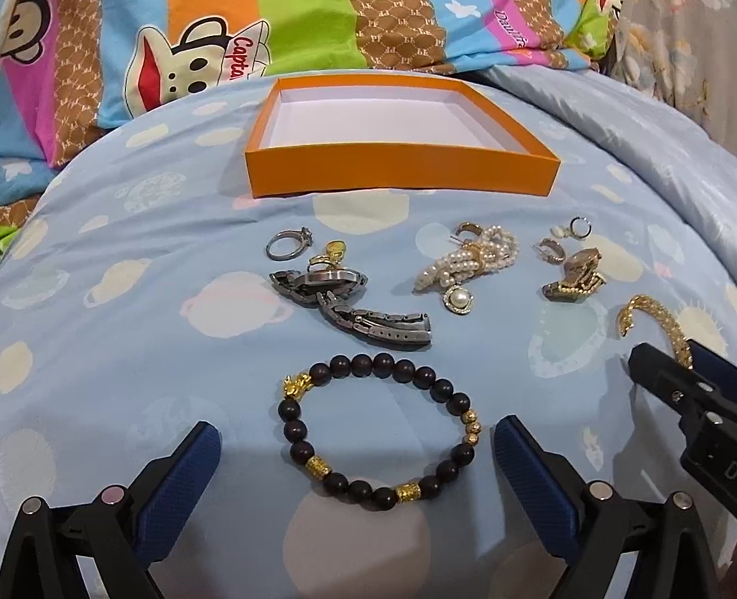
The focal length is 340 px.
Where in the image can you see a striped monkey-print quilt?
(188, 46)

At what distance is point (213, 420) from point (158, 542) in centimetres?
5.8

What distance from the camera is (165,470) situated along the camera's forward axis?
2.80 inches

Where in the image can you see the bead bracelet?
(360,363)

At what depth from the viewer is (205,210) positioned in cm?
18.9

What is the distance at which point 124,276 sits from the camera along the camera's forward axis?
15.3cm

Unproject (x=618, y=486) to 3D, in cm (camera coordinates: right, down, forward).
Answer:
(10.4, 7.4, 9.5)

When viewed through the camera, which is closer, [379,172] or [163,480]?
[163,480]

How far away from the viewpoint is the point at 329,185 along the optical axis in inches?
7.82

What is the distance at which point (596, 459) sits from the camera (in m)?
0.103

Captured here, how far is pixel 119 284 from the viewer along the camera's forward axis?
14.9 cm

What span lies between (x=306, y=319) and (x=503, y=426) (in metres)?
0.089

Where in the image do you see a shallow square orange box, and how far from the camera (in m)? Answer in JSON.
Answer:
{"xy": [398, 171], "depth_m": 0.196}

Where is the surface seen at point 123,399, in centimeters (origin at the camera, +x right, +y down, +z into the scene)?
(-10.2, 4.0, 11.0)

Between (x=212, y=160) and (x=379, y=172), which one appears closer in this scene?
(x=379, y=172)

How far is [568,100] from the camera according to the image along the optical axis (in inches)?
13.83

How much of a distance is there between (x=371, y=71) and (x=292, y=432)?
48.3 centimetres

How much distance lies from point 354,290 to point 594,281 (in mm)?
130

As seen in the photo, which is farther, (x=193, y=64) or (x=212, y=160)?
(x=193, y=64)

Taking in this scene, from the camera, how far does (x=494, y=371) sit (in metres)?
0.129
